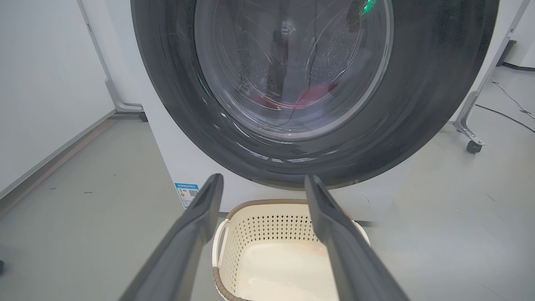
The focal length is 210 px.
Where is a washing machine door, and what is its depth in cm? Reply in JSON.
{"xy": [418, 105], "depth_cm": 30.6}
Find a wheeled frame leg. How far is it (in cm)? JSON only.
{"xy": [464, 123], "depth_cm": 96.6}
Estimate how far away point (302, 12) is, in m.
0.330
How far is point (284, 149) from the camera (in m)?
0.404
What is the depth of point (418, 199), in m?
0.682
